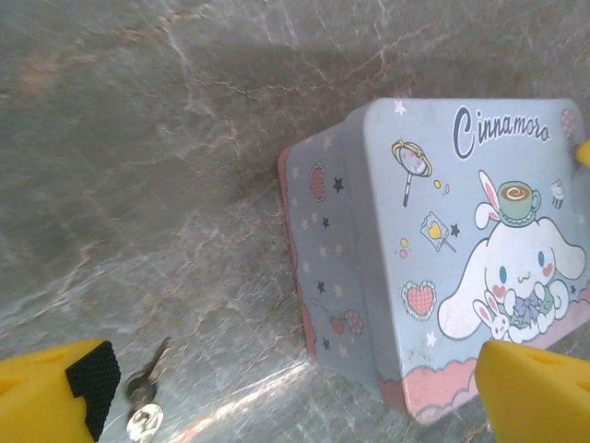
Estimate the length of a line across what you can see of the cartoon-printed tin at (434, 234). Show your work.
True size ≈ 13.0 cm
Edges: (434, 100), (434, 421)
Size in pixels = 421 − 100 = 321 px
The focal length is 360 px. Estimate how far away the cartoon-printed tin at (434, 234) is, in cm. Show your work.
Distance = focal length × true size ÷ size in pixels = 360 × 13.0 ÷ 321 = 14.6 cm
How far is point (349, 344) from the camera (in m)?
0.163
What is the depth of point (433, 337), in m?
0.144
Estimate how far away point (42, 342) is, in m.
0.143
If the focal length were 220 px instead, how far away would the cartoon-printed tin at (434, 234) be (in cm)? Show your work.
Distance = focal length × true size ÷ size in pixels = 220 × 13.0 ÷ 321 = 8.9 cm
